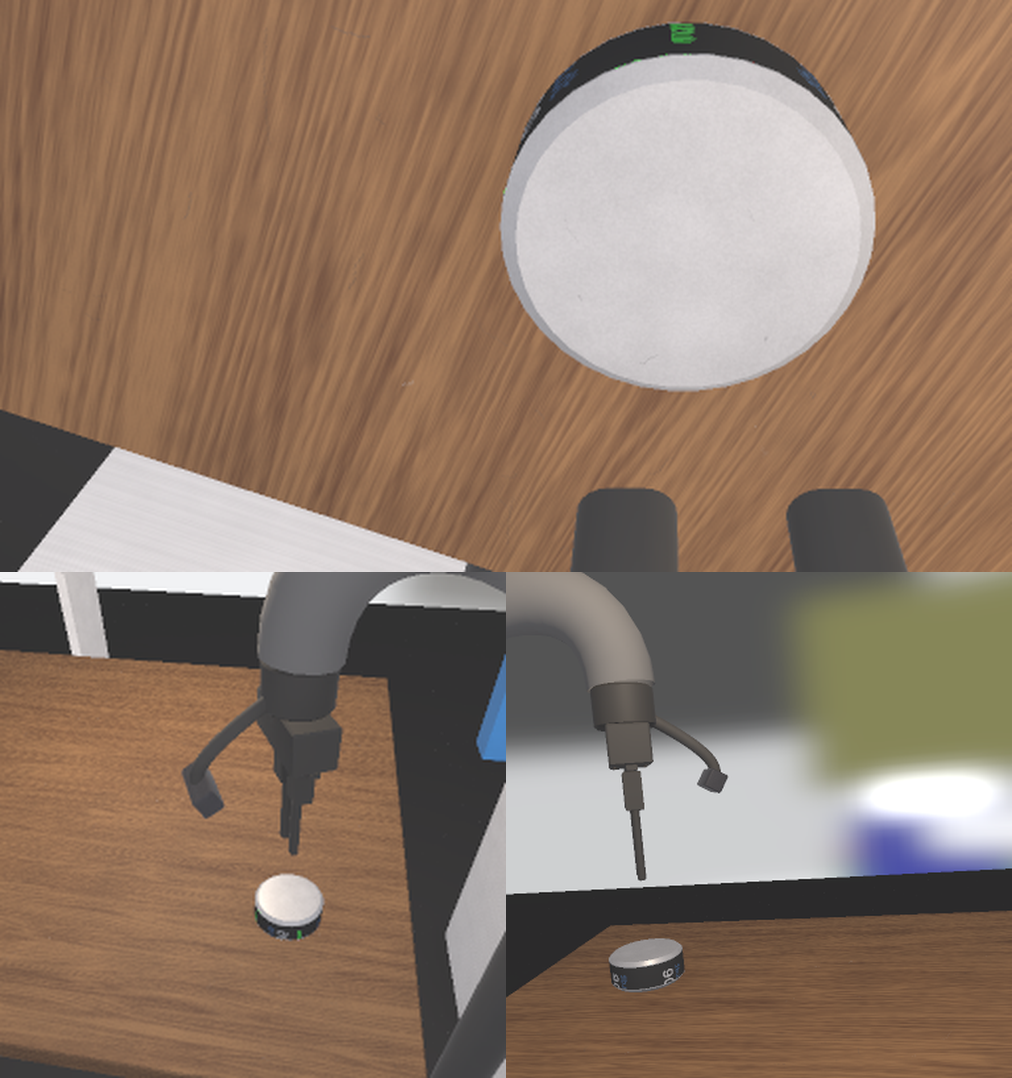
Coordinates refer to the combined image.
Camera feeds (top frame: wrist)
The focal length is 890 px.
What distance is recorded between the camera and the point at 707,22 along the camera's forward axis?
20.6cm

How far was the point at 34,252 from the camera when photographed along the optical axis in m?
0.26

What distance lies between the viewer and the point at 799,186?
0.609 ft

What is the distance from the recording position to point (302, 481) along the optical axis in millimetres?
296

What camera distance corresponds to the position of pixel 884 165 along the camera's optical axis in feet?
0.71

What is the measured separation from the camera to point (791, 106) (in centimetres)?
17.8

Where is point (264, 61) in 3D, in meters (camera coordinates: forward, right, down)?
(0.227, -0.057, -0.054)

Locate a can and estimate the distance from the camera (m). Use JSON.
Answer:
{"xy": [686, 208], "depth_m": 0.192}

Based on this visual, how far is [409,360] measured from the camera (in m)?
0.27

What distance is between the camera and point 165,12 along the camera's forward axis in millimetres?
224
